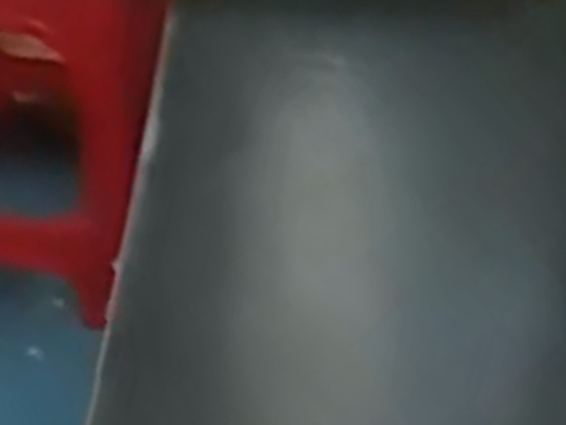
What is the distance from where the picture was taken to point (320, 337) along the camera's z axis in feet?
2.635

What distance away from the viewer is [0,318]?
1549mm

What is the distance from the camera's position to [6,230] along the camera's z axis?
1.541 metres

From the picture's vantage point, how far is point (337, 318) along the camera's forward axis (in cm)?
79.9

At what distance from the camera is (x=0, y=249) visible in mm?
1543

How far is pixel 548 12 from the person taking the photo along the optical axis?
80.9 cm

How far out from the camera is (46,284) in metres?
1.534

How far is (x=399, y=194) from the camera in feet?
2.634

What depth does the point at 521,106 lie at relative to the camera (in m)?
0.765

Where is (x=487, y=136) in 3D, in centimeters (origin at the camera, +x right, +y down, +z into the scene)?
(12.1, -4.5, 76.9)
